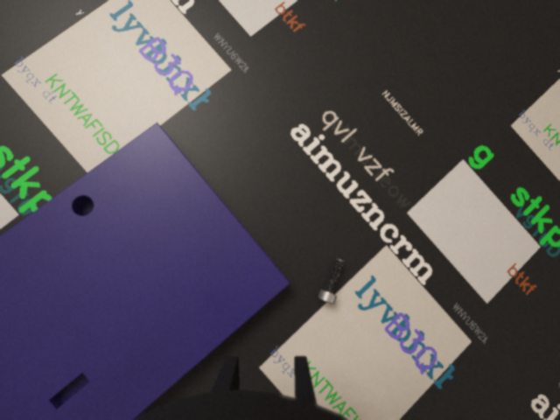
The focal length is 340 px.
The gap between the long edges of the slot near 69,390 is 6 mm.
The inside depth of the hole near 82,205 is 10 mm.
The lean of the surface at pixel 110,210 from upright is 90°.
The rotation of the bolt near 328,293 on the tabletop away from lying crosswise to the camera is 69°.
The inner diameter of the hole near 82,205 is 11 mm.
